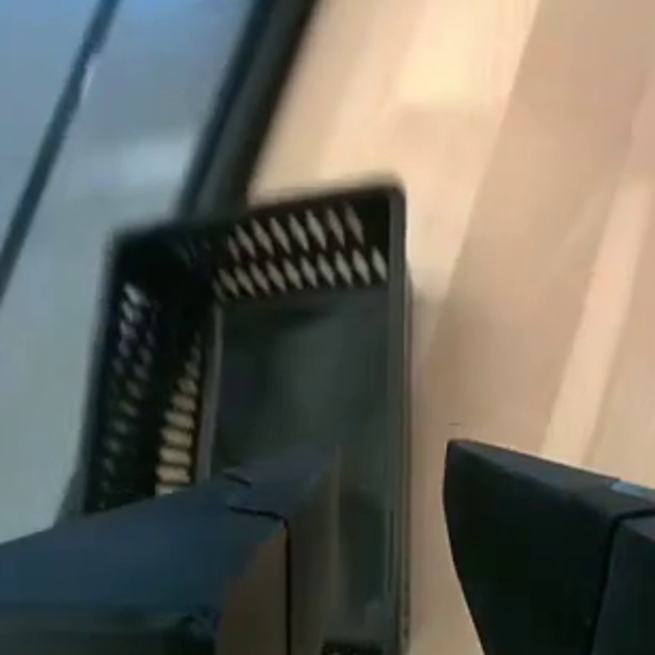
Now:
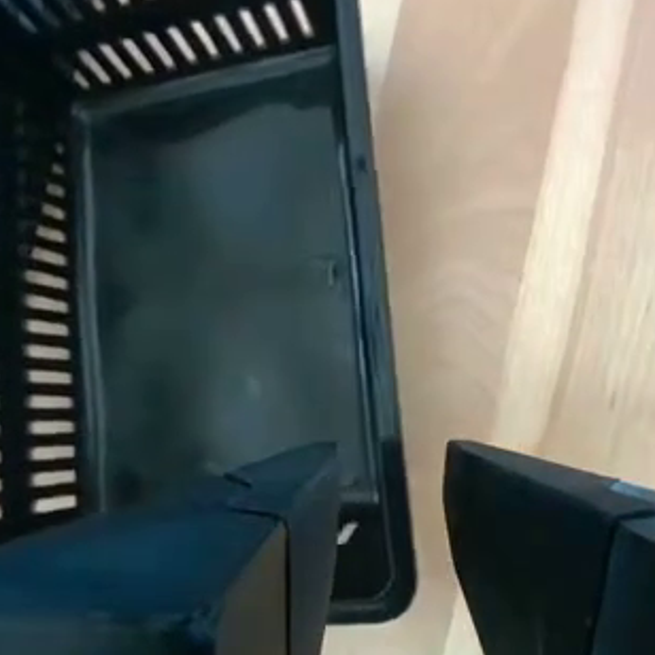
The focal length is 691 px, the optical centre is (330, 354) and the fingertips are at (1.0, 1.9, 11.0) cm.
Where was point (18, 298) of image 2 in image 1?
[158, 436]
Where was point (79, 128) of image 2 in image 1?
[214, 325]
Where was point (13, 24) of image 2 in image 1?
[180, 262]
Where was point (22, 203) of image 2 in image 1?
[170, 369]
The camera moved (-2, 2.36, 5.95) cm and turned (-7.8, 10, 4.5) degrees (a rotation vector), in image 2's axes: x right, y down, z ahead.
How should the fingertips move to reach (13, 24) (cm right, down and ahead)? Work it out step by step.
In image 1: (180, 262)
Lens distortion: small
Corrected for the turn = (180, 262) rotated by (7.8, -10, -4.5) degrees = (30, 174)
Disparity in y = 174 − 24 = 150 px
Pixels from centre = 174 − 354 = -180 px
Depth = (focal length × move down − pixels from centre × move ahead) / disparity = (691 × 2.36 − (-180) × 5.95) / 150 = (1630.76 − (-1071)) / 150 = 2701.76 / 150 = 18.0 cm
Right of the camera ≈ -8.4 cm
Down from the camera ≈ -8.7 cm
Offset = (right, down, depth) − fingertips = (-8.4, -8.7, 18.0) − (1.0, 1.9, 11.0) = (-9.4, -10.6, 7.0) cm
Between the fingers? no
